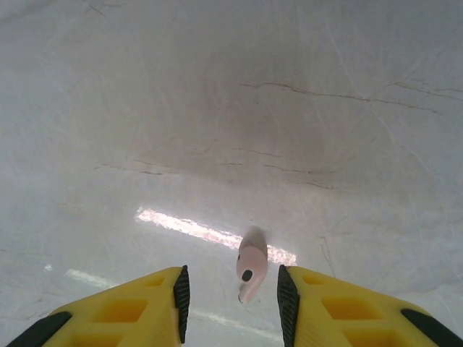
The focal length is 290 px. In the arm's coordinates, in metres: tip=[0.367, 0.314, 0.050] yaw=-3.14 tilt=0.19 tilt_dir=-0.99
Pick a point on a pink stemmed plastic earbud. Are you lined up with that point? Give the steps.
Pink stemmed plastic earbud: pixel (251, 263)
Where the gripper would land: (240, 227)
Offset right in the image ≈ 0.005 m
Offset up in the image ≈ -0.008 m
Image right, in the arm's axes = (cos(yaw), sin(yaw)) = (cos(-3.14), sin(-3.14)) = (-1.000, -0.002)
Image up, in the arm's axes = (-sin(yaw), cos(yaw)) = (0.002, -1.000)
Move = offset right × image right + offset up × image up = 0.005 × (-1.000, -0.002) + (-0.008) × (0.002, -1.000) = (-0.005, 0.008) m
New position = tip + move = (0.367, 0.314) + (-0.005, 0.008) = (0.362, 0.322) m
Distance to move = √((-0.005)² + 0.008²) = 0.009 m
Lined up (within 0.02 m)? 0.009 < 0.02, so yes
